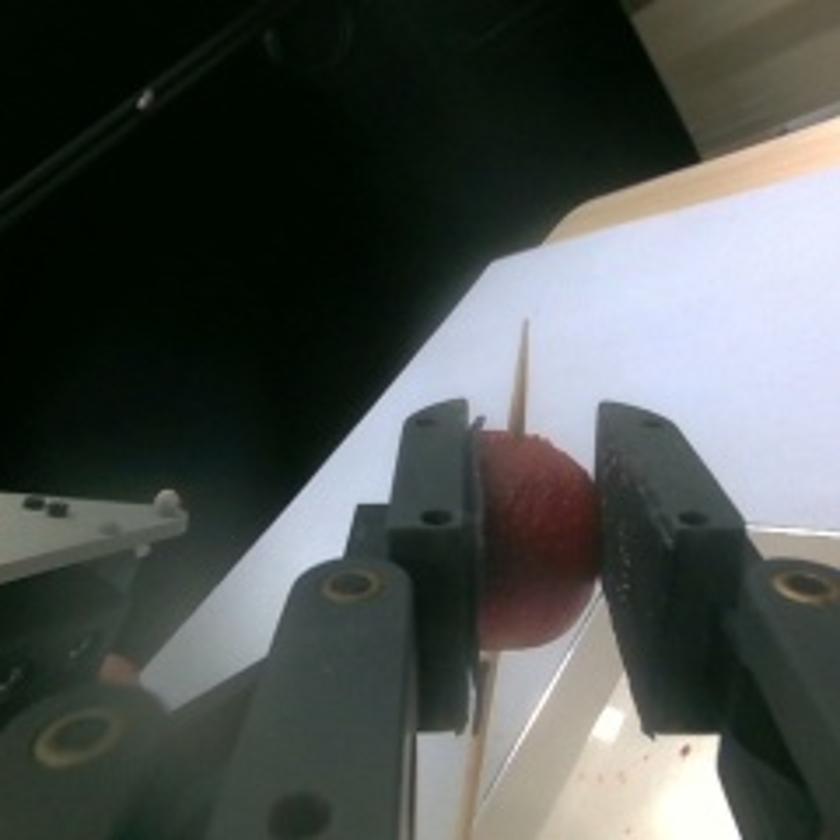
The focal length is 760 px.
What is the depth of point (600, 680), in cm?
23.1
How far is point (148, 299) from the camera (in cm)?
104.2
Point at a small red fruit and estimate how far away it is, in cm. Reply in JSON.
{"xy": [540, 495], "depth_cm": 9.8}
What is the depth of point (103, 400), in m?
0.996
